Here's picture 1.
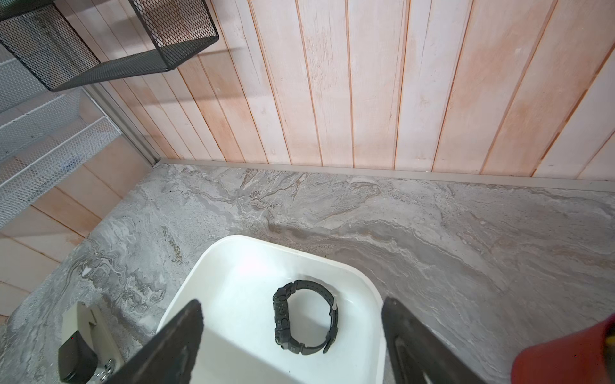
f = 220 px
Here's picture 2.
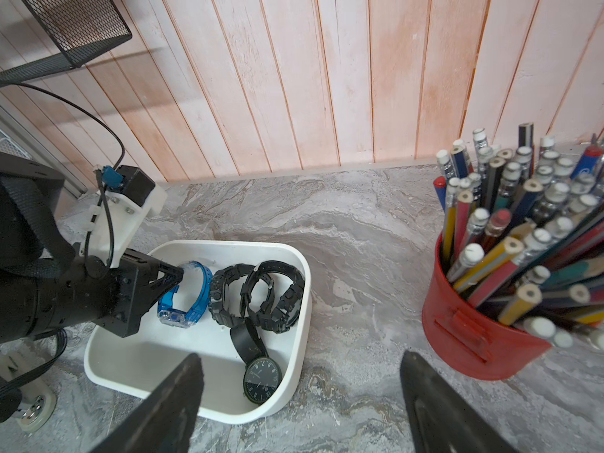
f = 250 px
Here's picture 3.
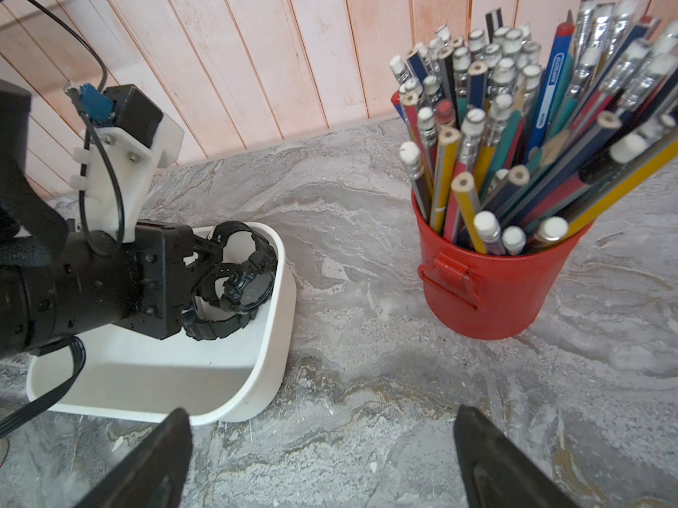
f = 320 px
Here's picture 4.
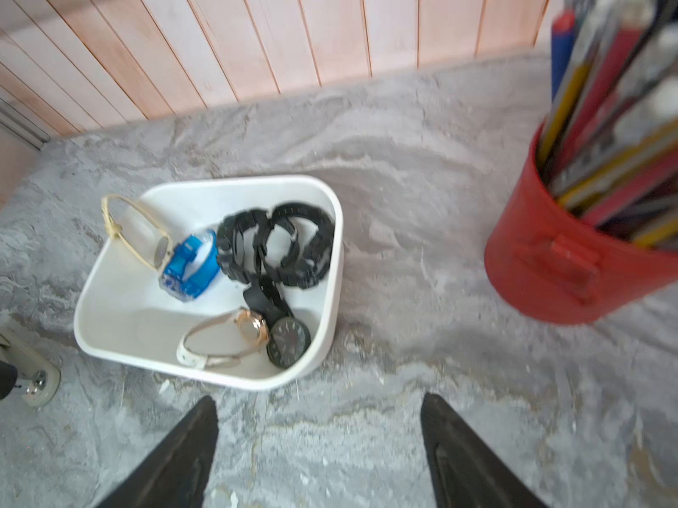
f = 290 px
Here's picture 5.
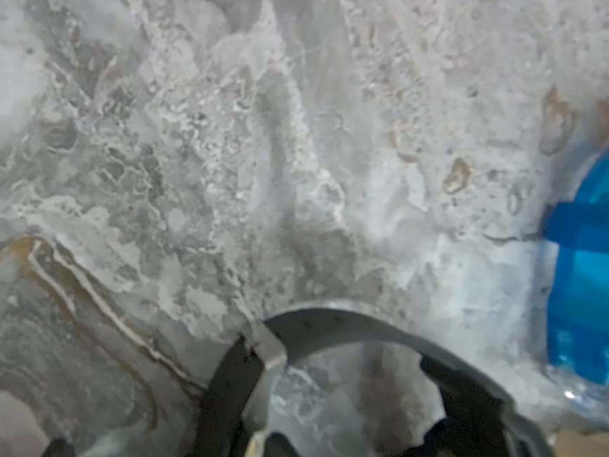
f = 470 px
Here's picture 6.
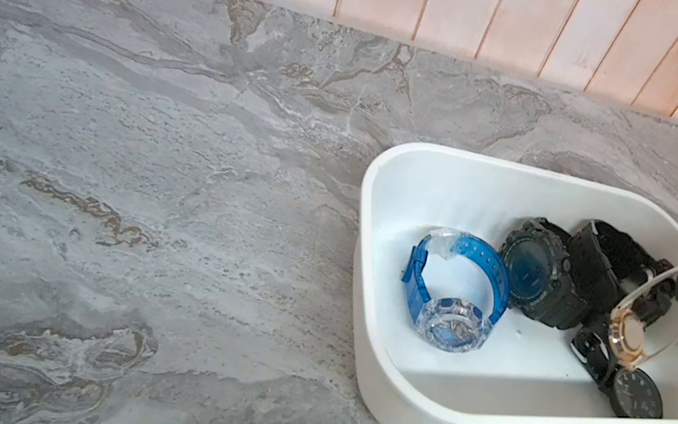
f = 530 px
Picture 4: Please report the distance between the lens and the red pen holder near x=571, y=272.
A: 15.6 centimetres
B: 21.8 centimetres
A
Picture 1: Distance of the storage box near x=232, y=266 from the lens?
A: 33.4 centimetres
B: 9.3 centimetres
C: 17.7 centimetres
A
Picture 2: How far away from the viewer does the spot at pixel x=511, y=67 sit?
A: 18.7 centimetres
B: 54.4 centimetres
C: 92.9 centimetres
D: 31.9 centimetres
D
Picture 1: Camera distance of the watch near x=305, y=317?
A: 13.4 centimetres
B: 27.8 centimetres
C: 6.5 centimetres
B
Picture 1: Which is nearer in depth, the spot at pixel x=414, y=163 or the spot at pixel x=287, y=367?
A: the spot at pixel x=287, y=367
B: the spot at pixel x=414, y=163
A
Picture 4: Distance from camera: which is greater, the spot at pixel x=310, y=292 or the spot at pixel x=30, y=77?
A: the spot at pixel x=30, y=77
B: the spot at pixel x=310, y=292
A
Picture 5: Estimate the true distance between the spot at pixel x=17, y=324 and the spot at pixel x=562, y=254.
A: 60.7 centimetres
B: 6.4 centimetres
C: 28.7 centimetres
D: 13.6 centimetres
D
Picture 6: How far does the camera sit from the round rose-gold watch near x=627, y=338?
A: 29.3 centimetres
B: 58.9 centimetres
A
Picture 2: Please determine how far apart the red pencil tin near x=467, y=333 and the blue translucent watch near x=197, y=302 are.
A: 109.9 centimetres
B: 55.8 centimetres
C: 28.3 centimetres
C
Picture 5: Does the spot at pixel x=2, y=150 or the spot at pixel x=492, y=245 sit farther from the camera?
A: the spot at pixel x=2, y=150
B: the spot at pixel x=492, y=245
B
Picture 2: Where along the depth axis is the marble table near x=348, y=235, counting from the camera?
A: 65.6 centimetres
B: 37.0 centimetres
B
